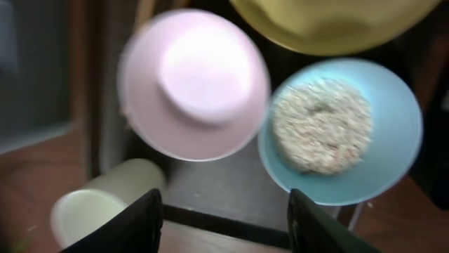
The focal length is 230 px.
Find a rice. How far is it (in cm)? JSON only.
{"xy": [322, 126], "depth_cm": 20.8}
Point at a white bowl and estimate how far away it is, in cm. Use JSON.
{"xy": [193, 80], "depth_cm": 22.6}
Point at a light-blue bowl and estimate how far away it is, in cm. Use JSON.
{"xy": [393, 140], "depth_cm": 19.1}
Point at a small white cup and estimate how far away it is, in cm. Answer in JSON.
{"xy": [98, 200], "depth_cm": 19.5}
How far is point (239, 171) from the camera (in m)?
0.249
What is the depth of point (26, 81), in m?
0.200
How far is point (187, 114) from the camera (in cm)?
23.6
